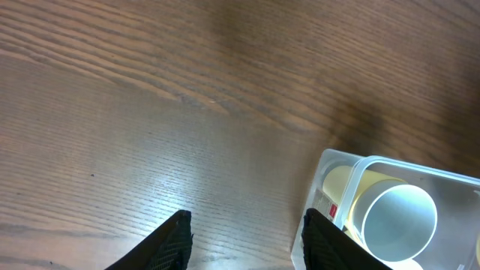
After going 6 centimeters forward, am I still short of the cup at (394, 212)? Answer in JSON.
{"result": true}

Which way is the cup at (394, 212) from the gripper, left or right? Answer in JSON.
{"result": "right"}

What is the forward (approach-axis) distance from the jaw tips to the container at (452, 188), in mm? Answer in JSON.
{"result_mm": 214}

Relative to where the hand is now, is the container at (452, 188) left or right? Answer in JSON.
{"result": "right"}

